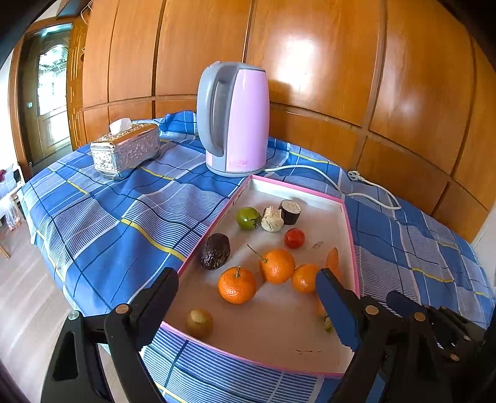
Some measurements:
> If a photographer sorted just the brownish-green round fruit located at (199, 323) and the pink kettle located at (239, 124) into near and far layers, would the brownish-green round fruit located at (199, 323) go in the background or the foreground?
the foreground
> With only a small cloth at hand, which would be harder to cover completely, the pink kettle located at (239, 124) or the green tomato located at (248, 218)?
the pink kettle
